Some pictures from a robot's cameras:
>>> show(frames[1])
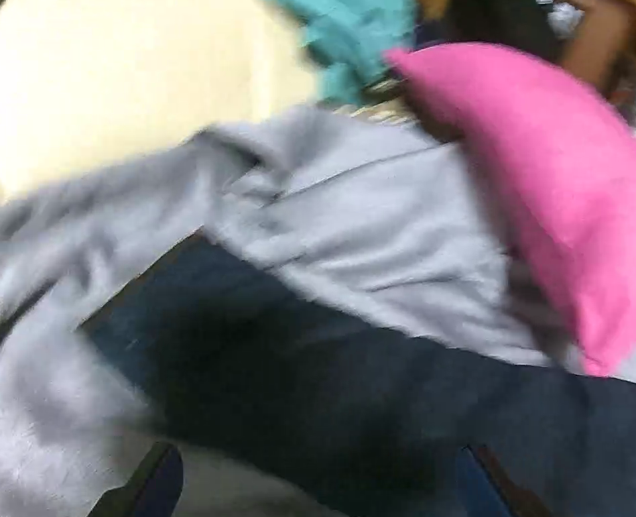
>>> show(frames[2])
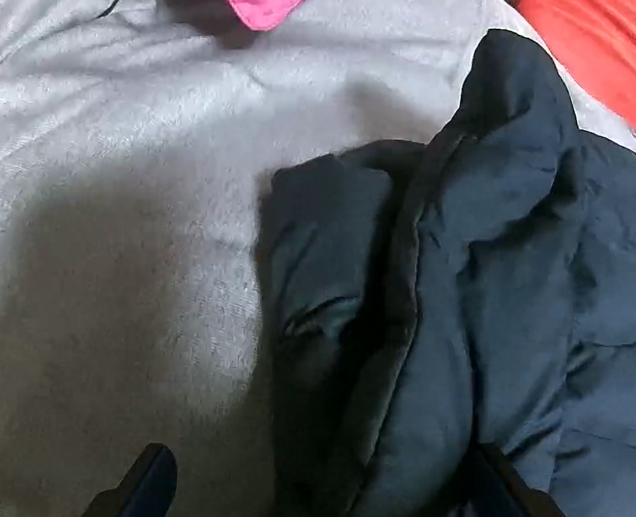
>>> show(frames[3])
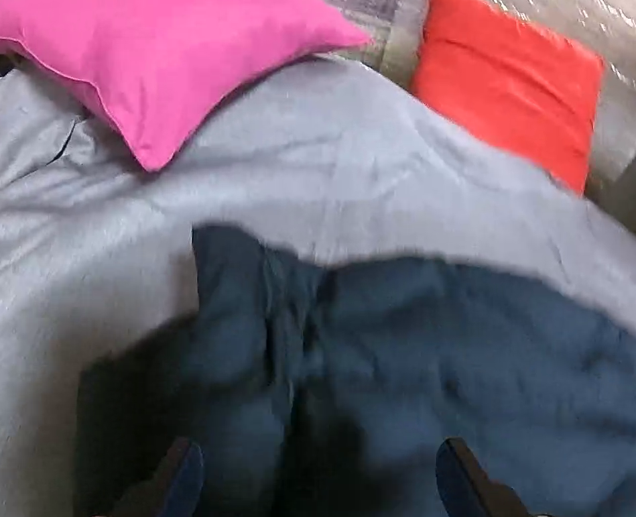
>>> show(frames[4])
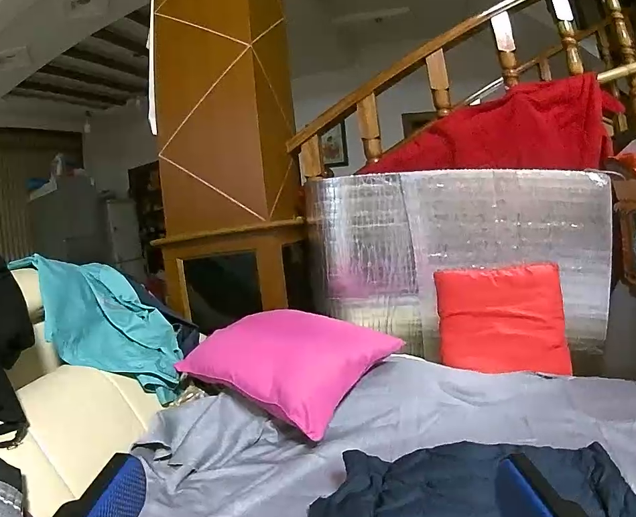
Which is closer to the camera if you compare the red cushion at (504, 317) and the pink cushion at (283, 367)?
the pink cushion

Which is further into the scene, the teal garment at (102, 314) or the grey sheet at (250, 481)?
the teal garment

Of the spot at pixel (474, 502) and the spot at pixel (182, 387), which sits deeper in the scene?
the spot at pixel (182, 387)

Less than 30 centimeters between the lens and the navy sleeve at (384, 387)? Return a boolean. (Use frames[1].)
true

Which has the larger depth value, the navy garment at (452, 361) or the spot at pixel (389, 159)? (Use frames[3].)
the spot at pixel (389, 159)

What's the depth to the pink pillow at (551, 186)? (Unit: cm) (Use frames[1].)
approximately 31.0 centimeters

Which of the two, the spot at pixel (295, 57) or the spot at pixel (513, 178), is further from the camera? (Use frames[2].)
the spot at pixel (295, 57)

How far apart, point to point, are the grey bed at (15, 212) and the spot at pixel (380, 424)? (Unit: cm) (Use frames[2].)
approximately 17.4 centimeters

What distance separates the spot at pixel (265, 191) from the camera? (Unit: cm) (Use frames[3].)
approximately 38.3 centimeters

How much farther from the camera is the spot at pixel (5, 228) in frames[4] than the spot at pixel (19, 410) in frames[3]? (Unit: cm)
318.3 centimeters

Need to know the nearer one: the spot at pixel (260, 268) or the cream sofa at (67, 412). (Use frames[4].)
the cream sofa at (67, 412)

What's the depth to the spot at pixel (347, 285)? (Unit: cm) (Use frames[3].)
approximately 21.0 centimeters

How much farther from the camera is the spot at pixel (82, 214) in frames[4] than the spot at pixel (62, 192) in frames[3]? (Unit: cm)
366.3 centimeters

